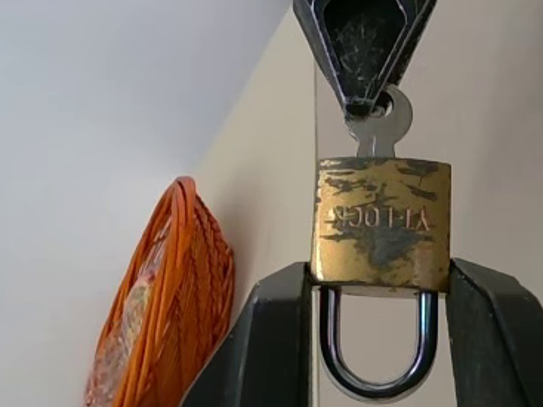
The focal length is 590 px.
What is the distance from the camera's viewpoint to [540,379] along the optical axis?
61 mm

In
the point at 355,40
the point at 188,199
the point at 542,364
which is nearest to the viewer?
the point at 542,364

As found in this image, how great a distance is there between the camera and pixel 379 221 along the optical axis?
0.303 feet

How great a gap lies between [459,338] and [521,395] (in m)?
0.028

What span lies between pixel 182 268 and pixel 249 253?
0.240 feet

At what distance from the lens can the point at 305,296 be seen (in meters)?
0.085

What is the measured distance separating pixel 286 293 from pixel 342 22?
0.051 metres

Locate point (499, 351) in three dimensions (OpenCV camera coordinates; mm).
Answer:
(28, 18, 67)

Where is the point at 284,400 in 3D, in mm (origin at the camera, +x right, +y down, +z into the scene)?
(1, 22, 62)

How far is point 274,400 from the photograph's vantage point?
6.2cm

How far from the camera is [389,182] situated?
0.095 metres

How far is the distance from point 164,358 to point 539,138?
32.3 cm

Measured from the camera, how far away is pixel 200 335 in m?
0.466

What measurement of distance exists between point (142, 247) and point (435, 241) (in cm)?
61.8

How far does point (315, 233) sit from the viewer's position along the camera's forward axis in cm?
9.5

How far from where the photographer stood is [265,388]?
0.064 m

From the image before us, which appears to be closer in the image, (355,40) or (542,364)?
(542,364)

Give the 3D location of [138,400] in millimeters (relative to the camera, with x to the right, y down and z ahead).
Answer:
(-100, 149, 439)

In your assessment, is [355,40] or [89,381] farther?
[89,381]

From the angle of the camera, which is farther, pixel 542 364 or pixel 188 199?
pixel 188 199

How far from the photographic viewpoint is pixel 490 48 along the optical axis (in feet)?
0.913

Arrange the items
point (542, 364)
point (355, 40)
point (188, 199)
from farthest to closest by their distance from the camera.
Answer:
1. point (188, 199)
2. point (355, 40)
3. point (542, 364)
